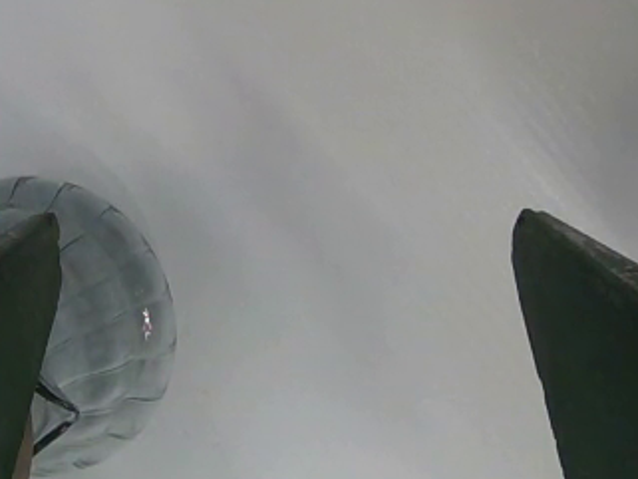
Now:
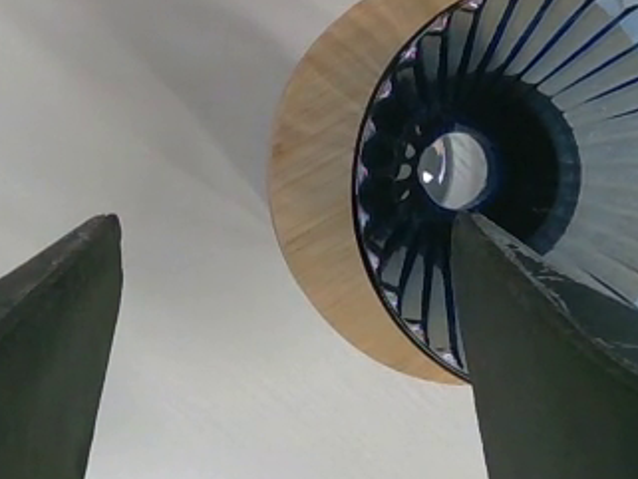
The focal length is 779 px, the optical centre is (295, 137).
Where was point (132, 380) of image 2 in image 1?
[393, 365]
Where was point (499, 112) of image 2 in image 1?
out of view
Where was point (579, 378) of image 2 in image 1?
on the gripper
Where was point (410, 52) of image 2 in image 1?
out of view
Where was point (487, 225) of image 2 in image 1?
on the gripper
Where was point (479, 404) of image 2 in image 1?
on the gripper
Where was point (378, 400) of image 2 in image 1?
out of view
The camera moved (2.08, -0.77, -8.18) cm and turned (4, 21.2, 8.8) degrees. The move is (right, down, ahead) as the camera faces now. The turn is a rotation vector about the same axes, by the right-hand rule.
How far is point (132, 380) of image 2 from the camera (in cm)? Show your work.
Same point in image 1: (393, 365)
Lens distortion: small
With the camera's turn undone = (393, 365) rotated by (-4, -21.2, -8.8) degrees = (140, 434)
Shift in y = 434 − 380 = 54 px
Pixels from centre = 434 − 137 = 297 px
Depth = (focal length × move down − pixels from centre × move ahead) / shift = (779 × (-0.77) − 297 × (-8.18)) / 54 = (-599.83 − (-2429.46)) / 54 = 1829.63 / 54 = 33.9 cm
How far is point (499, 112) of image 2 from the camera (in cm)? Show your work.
Same point in image 1: out of view, so can't triangulate
Depth ≈ 21.8 cm
